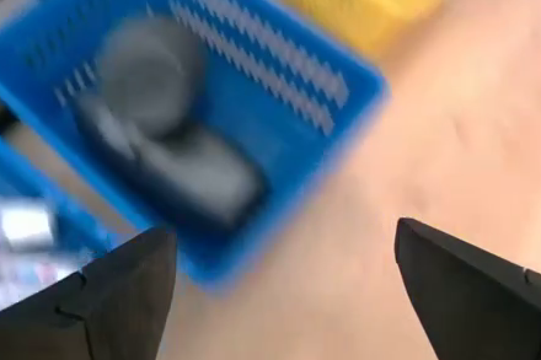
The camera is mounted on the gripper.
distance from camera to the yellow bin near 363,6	0.202 m
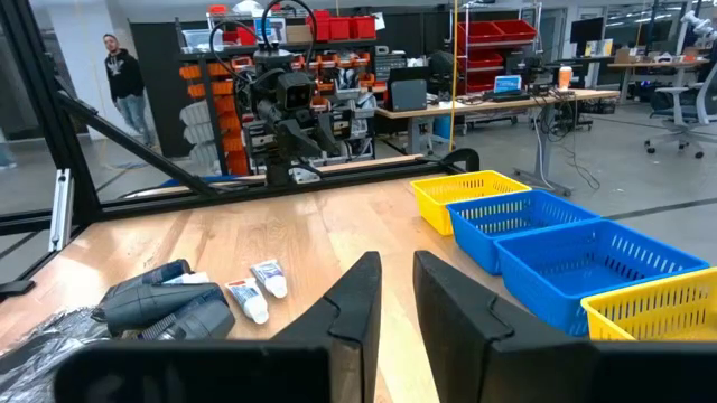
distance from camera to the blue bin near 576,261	0.417 m
